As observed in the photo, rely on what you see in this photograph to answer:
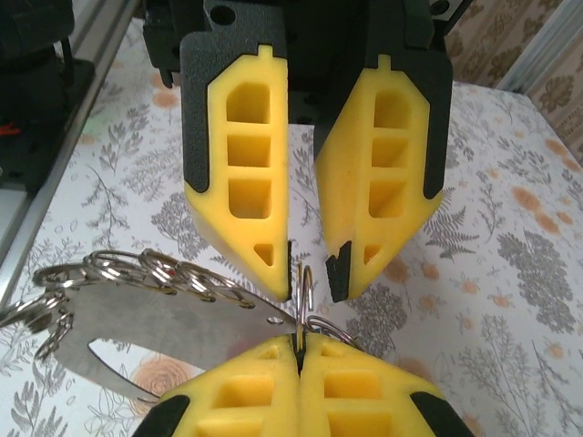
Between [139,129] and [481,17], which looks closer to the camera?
[139,129]

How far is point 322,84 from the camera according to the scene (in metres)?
0.131

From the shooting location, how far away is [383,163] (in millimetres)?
103

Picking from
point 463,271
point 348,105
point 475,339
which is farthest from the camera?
point 463,271

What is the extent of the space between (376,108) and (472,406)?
29.0 centimetres

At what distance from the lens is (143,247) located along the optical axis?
0.304m

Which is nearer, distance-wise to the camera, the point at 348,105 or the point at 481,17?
the point at 348,105

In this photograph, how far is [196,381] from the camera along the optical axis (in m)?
0.068

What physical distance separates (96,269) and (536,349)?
0.386 metres

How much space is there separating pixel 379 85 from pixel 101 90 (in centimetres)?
41.5

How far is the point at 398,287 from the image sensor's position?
0.341m

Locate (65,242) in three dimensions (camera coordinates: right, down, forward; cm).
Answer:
(-18.9, 2.0, 29.0)

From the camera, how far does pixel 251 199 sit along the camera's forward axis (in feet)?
0.317

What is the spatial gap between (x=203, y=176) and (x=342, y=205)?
0.042 metres

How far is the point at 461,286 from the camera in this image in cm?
35.9

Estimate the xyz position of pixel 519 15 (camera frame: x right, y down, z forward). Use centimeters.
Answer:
(40.6, -36.5, 63.4)

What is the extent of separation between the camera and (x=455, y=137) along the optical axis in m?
0.524
